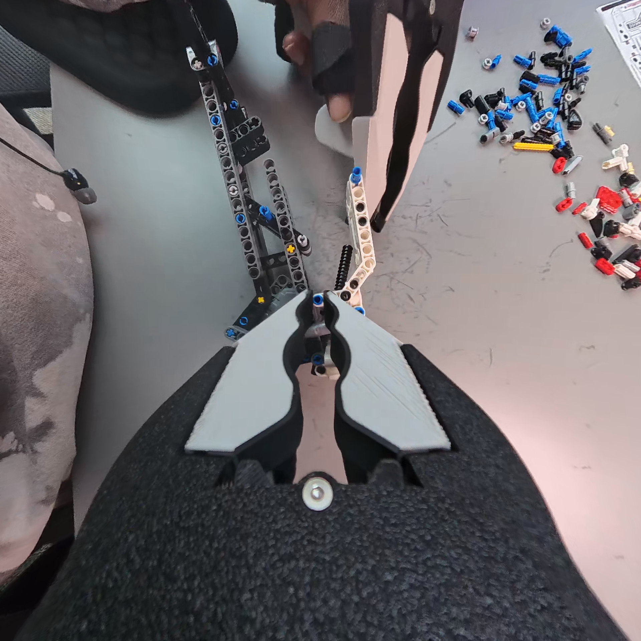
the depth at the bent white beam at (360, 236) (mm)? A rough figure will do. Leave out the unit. 157
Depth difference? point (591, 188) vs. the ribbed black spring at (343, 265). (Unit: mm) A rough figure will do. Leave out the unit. 94
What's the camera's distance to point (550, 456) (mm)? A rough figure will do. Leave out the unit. 224
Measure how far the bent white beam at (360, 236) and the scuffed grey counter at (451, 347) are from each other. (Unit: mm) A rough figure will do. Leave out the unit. 130
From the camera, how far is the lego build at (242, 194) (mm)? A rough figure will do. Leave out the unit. 160
